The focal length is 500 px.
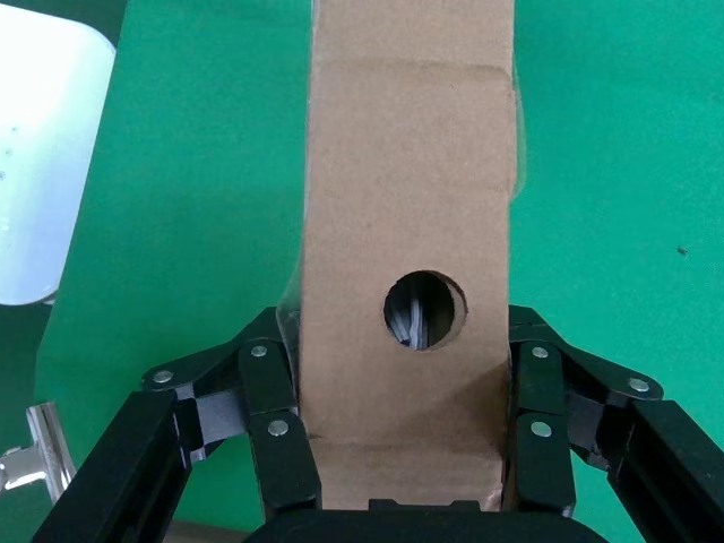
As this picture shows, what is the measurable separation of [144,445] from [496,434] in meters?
0.077

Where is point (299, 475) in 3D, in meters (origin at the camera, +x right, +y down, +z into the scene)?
(-0.011, 0.035, 0.085)

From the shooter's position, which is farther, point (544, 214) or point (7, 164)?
point (7, 164)

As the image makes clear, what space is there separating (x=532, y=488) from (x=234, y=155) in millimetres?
331

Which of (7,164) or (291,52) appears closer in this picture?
(291,52)

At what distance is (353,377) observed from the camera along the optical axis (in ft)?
0.385

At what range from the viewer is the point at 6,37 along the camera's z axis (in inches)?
29.14

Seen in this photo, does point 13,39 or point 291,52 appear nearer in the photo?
point 291,52

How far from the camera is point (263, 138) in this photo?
1.194 feet

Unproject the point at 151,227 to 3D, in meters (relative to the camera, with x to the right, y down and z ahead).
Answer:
(-0.154, -0.032, 0.363)

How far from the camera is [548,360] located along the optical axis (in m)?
0.116

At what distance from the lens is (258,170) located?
0.363 metres

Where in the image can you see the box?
(410,170)

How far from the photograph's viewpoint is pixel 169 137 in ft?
1.206

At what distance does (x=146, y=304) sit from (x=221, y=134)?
136mm

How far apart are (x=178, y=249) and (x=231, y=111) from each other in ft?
0.357

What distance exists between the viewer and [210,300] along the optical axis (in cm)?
35.6

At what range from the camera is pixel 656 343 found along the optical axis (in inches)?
13.52
